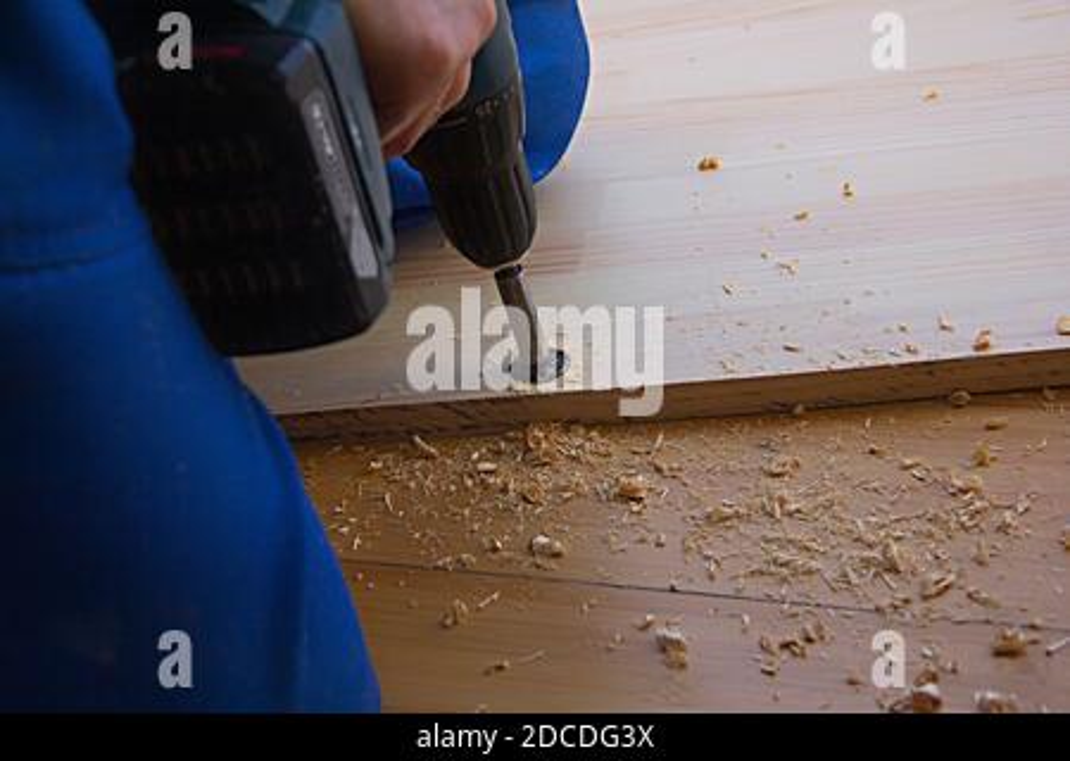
Seen from the camera, the drill bit lies at a depth of 89.3 cm.
